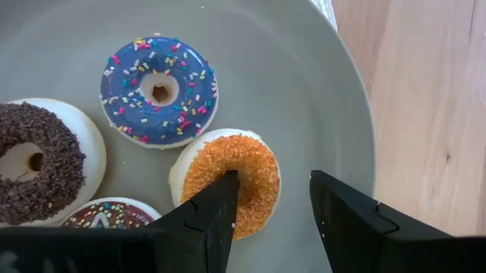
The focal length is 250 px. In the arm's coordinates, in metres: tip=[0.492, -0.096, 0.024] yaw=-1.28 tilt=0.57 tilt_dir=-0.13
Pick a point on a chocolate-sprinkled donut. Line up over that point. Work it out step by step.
Chocolate-sprinkled donut: pixel (31, 164)
Spot straight below the gripper: (267, 182)
Error right in the picture ≈ -0.093 m
Error up in the picture ≈ 0.007 m
Picture right, in the arm's axes = (cos(yaw), sin(yaw)) = (cos(-1.28), sin(-1.28)) = (0.287, -0.958)
Picture up, in the arm's axes = (-sin(yaw), cos(yaw)) = (0.958, 0.287)
Move = error right × picture right + error up × picture up = -0.093 × (0.287, -0.958) + 0.007 × (0.958, 0.287) = (-0.020, 0.091) m
Goal = tip + move = (0.492, -0.096) + (-0.020, 0.091) = (0.472, -0.005) m
Distance to move = √((-0.020)² + 0.091²) = 0.093 m
Lined up before the move (within 0.02 m)? 0.093 ≥ 0.02, so no
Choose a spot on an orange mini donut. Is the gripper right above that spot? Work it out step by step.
Orange mini donut: pixel (250, 171)
Spot straight below the gripper: (267, 182)
Error right in the picture ≈ -0.010 m
Error up in the picture ≈ 0.005 m
Picture right, in the arm's axes = (cos(yaw), sin(yaw)) = (cos(-1.28), sin(-1.28)) = (0.287, -0.958)
Picture up, in the arm's axes = (-sin(yaw), cos(yaw)) = (0.958, 0.287)
Move = error right × picture right + error up × picture up = -0.010 × (0.287, -0.958) + 0.005 × (0.958, 0.287) = (0.002, 0.011) m
Goal = tip + move = (0.492, -0.096) + (0.002, 0.011) = (0.494, -0.085) m
Distance to move = √(0.002² + 0.011²) = 0.011 m
Lined up (within 0.02 m)? 0.011 < 0.02, so yes
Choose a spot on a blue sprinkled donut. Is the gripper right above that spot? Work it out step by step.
Blue sprinkled donut: pixel (159, 89)
Spot straight below the gripper: (267, 182)
Error right in the picture ≈ -0.047 m
Error up in the picture ≈ 0.038 m
Picture right, in the arm's axes = (cos(yaw), sin(yaw)) = (cos(-1.28), sin(-1.28)) = (0.287, -0.958)
Picture up, in the arm's axes = (-sin(yaw), cos(yaw)) = (0.958, 0.287)
Move = error right × picture right + error up × picture up = -0.047 × (0.287, -0.958) + 0.038 × (0.958, 0.287) = (0.023, 0.056) m
Goal = tip + move = (0.492, -0.096) + (0.023, 0.056) = (0.515, -0.040) m
Distance to move = √(0.023² + 0.056²) = 0.061 m
Lined up (within 0.02 m)? 0.061 ≥ 0.02, so no
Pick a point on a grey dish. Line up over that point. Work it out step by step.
Grey dish: pixel (304, 76)
Spot straight below the gripper: (267, 182)
Error right in the picture ≈ 0.025 m
Error up in the picture ≈ 0.056 m
Picture right, in the arm's axes = (cos(yaw), sin(yaw)) = (cos(-1.28), sin(-1.28)) = (0.287, -0.958)
Picture up, in the arm's axes = (-sin(yaw), cos(yaw)) = (0.958, 0.287)
Move = error right × picture right + error up × picture up = 0.025 × (0.287, -0.958) + 0.056 × (0.958, 0.287) = (0.061, -0.008) m
Goal = tip + move = (0.492, -0.096) + (0.061, -0.008) = (0.553, -0.104) m
Distance to move = √(0.061² + (-0.008)²) = 0.062 m
Lined up before the move (within 0.02 m)? 0.062 ≥ 0.02, so no
